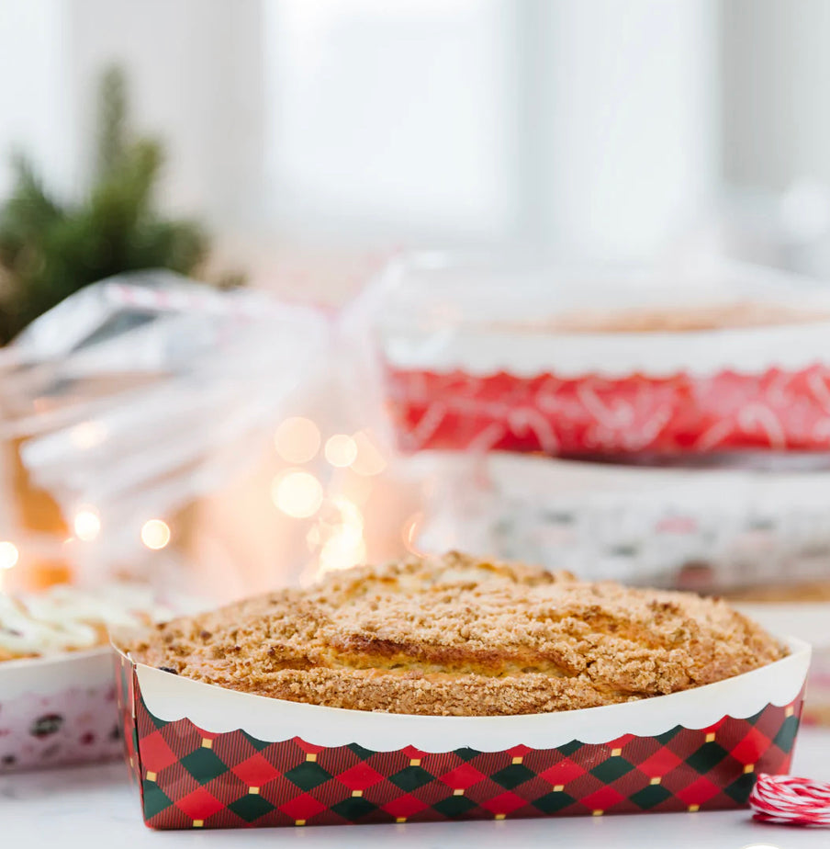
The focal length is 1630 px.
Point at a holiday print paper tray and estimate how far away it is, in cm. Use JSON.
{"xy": [447, 756], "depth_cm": 48.1}
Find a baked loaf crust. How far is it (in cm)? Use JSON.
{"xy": [463, 640], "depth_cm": 49.3}
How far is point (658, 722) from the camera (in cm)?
49.1
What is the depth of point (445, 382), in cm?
64.4
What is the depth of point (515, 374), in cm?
63.8
